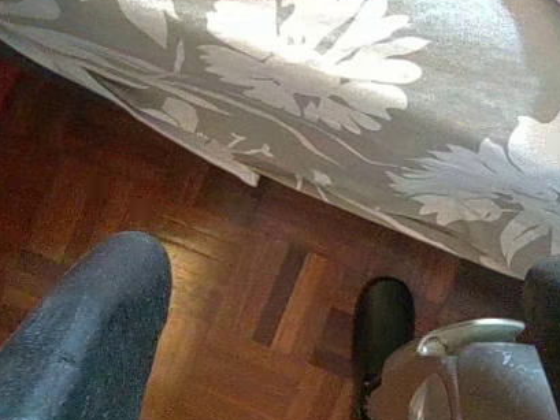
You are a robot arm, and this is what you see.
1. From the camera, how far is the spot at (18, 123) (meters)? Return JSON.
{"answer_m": 0.701}
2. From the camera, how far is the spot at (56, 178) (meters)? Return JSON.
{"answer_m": 0.693}
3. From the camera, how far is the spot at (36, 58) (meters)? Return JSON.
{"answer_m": 0.375}
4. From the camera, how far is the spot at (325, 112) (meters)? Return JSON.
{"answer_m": 0.297}
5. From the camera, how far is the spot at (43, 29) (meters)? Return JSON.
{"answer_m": 0.319}
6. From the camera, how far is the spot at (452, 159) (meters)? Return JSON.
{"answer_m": 0.291}
